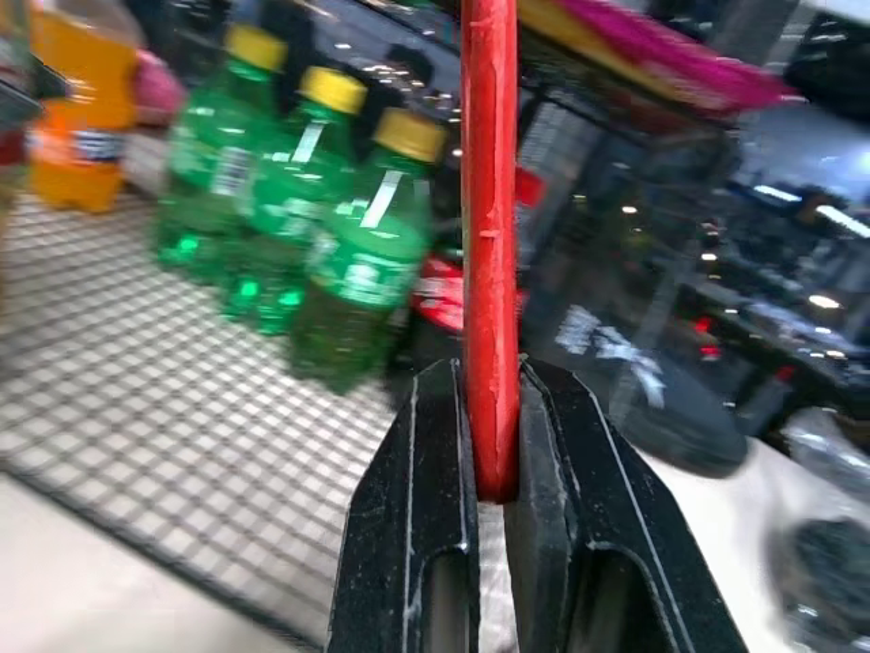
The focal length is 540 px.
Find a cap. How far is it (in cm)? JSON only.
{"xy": [409, 135], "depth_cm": 26.1}
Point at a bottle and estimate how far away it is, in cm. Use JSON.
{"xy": [370, 248], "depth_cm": 26.8}
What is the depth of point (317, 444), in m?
0.28
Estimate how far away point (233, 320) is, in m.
0.34
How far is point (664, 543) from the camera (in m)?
0.06
